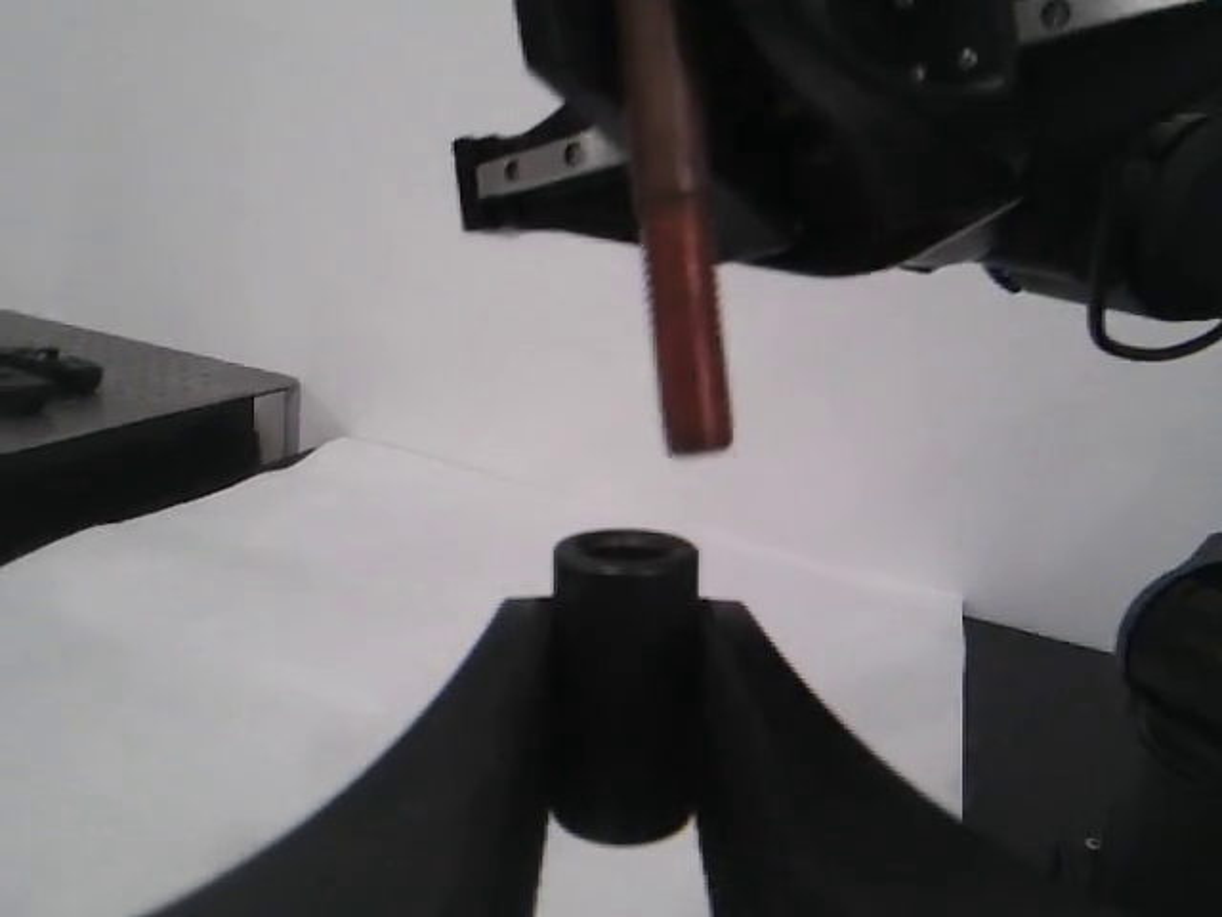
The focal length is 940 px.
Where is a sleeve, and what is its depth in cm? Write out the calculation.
Pixel: (625, 690)
Endpoints: (624, 530), (624, 845)
Size in pixels = 845 - 530 = 315 px
True size ≈ 3.6 cm
Depth = focal length * true size / size in pixels = 940 * 3.6 / 315 = 10.7 cm
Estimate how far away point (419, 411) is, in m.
0.879
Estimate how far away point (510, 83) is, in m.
0.782
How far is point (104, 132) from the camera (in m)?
0.918
